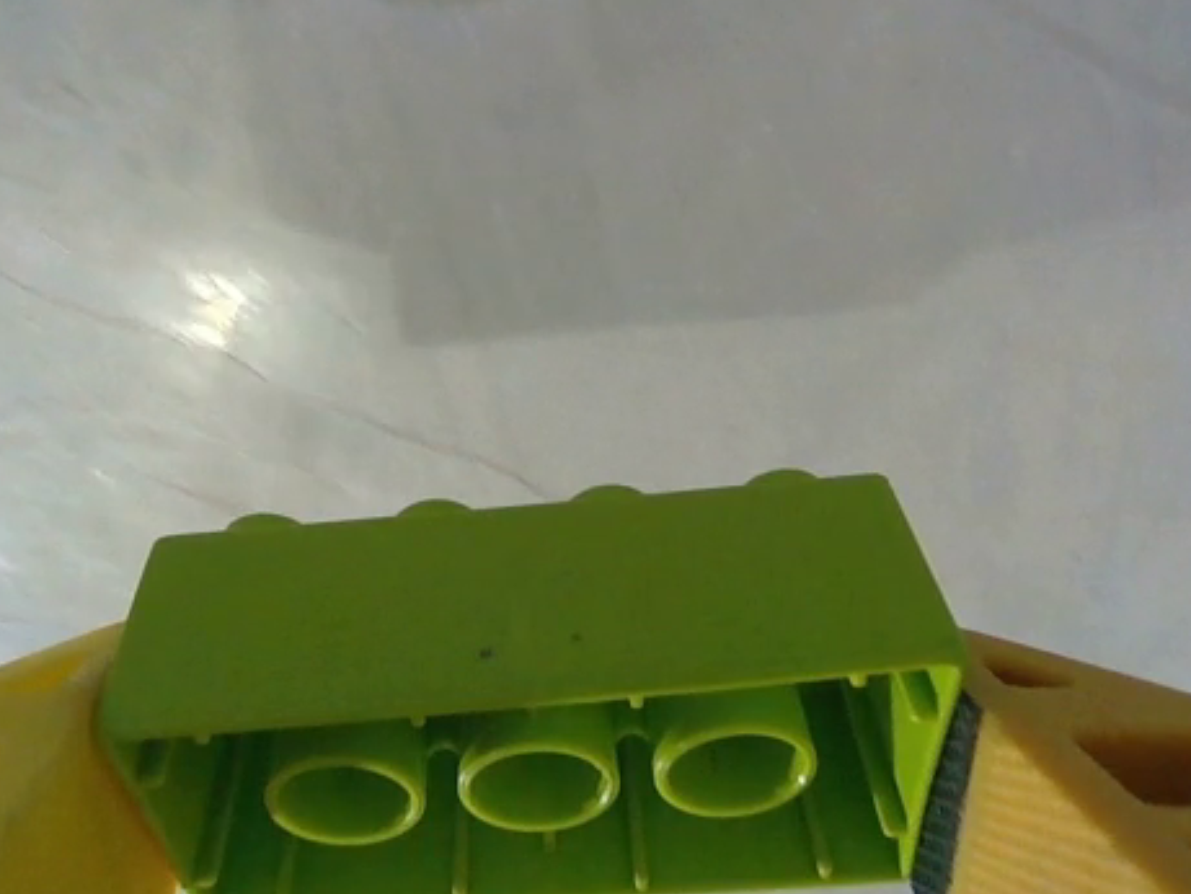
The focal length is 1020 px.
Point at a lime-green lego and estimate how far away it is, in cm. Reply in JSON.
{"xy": [608, 693], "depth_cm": 7.4}
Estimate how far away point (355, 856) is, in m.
0.090
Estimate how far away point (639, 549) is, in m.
0.083
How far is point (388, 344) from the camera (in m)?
0.130
